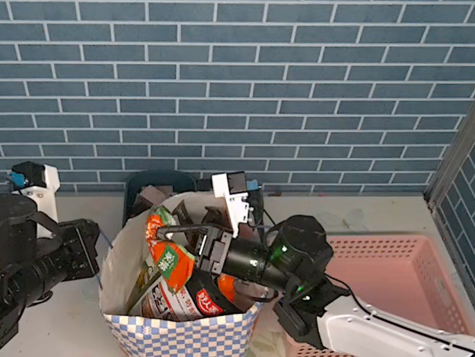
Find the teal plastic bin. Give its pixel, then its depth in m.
(157, 177), 1.209 m
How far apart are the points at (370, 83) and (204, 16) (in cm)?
37.3
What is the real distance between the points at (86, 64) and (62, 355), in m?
0.57
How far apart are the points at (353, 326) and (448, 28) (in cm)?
68.4
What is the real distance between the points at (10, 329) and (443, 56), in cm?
97.1
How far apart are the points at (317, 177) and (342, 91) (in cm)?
24.0
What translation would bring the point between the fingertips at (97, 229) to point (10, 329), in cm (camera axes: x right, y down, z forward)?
-5.5, 10.1, -19.9
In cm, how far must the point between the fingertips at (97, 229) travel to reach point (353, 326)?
34.8
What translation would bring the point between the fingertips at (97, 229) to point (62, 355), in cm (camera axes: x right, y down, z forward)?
-10.8, 23.4, 27.3
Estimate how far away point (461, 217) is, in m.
1.19
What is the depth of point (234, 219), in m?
0.70
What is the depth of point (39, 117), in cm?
110.7
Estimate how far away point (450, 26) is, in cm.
95.5
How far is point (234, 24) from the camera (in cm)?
95.3
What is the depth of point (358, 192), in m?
1.28
